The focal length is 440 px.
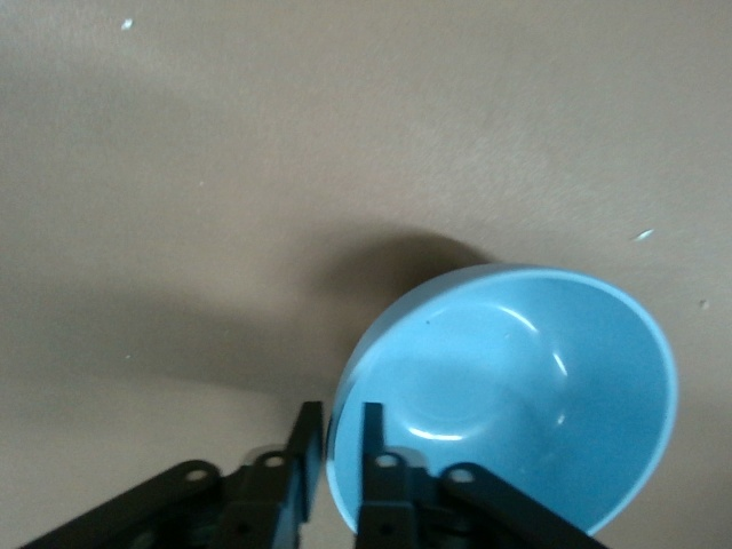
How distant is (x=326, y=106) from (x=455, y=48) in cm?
5.4

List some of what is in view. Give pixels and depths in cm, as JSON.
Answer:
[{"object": "blue bowl", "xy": [515, 394], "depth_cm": 19.6}]

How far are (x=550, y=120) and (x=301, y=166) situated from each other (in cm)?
10.3

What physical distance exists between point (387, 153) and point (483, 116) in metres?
0.042

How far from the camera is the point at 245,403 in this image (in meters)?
0.194

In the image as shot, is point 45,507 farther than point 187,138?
Yes

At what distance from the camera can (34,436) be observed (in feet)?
0.598

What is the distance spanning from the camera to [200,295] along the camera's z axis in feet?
0.582

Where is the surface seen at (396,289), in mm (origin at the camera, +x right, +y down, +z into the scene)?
(11, 4, 190)

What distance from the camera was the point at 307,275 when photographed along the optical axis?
183mm

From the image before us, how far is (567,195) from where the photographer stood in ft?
0.628

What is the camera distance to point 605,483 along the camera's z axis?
170 millimetres

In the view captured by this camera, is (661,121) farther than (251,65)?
Yes

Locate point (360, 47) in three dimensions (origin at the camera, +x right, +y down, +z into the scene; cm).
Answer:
(-0.3, -8.5, 16.2)

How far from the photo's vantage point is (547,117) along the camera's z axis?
18.0cm

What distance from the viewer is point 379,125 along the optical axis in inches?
6.71

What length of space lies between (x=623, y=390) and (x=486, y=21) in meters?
0.151
